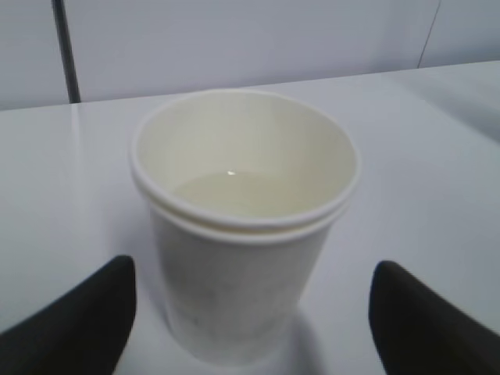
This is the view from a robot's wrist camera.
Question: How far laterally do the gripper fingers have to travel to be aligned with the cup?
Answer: That's 0.4 centimetres left.

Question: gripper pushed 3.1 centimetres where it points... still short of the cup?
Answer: Yes

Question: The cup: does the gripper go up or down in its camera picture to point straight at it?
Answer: Up, as the camera sees it.

